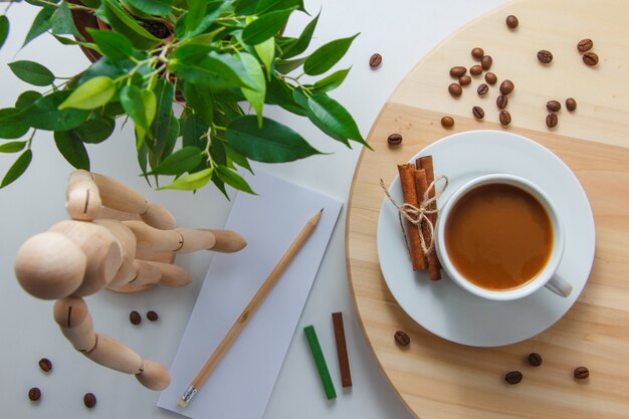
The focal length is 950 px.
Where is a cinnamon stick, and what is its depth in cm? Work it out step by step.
Position in the image: (432, 192)
Edge pixels: (425, 156), (440, 268)
Span in pixels = √((440 - 425)² + (268 - 156)²) = 113 px
Actual span ≈ 7.6 cm
Depth = focal length × actual span / span in pixels = 950 × 7.6 / 113 = 63.9 cm
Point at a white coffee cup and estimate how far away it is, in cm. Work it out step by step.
Position in the image: (546, 270)
Edge pixels: (448, 199), (571, 290)
Span in pixels = √((571 - 448)² + (290 - 199)²) = 153 px
Actual span ≈ 9.8 cm
Depth = focal length × actual span / span in pixels = 950 × 9.8 / 153 = 60.8 cm
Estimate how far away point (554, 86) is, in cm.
66.0
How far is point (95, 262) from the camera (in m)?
0.502
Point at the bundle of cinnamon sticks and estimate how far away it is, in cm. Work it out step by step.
Position in the image: (415, 199)
Edge pixels: (416, 160), (430, 278)
Span in pixels = √((430 - 416)² + (278 - 160)²) = 119 px
Actual span ≈ 8.0 cm
Depth = focal length × actual span / span in pixels = 950 × 8.0 / 119 = 63.9 cm
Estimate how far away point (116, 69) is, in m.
0.493
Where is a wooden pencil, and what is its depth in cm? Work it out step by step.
Position in the image: (249, 308)
Edge pixels: (179, 405), (322, 208)
Span in pixels = √((322 - 179)² + (405 - 208)²) = 243 px
Actual span ≈ 18.6 cm
Depth = focal length × actual span / span in pixels = 950 × 18.6 / 243 = 72.7 cm
